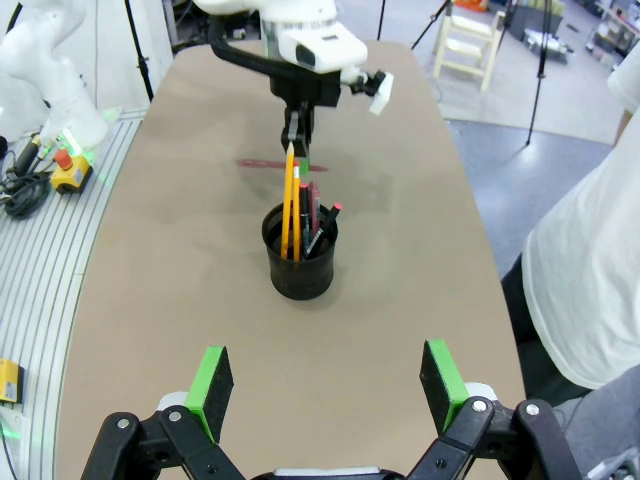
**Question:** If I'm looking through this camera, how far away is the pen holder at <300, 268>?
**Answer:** 39cm

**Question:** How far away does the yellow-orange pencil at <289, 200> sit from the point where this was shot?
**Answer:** 40cm

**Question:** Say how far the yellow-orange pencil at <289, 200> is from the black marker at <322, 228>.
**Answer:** 5cm

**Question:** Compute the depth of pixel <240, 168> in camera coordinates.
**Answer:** 57cm

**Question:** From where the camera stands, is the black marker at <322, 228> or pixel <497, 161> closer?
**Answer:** the black marker at <322, 228>

